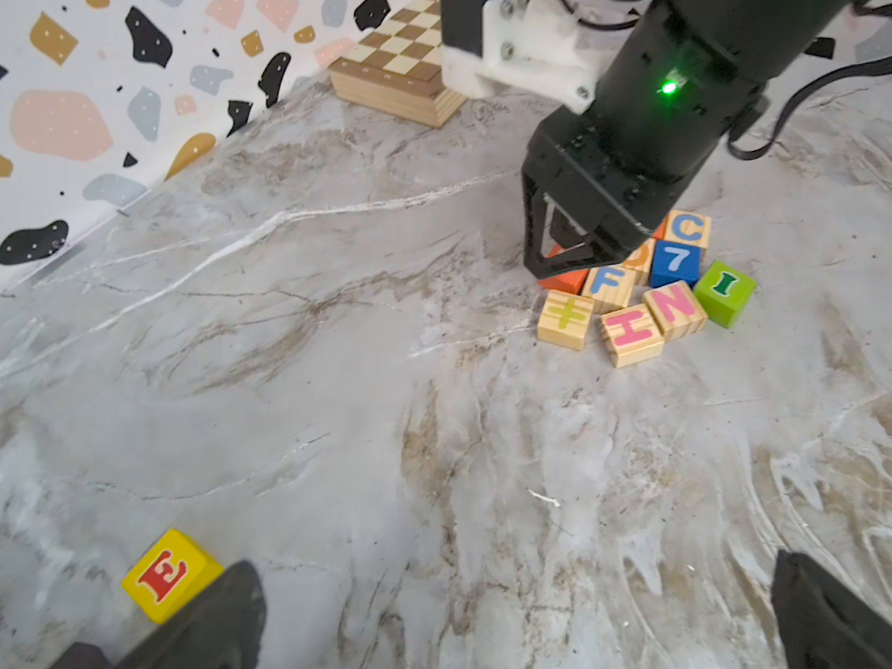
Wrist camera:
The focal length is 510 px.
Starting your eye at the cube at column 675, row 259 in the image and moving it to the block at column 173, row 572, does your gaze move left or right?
left
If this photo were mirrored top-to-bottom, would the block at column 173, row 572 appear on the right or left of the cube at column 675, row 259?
left
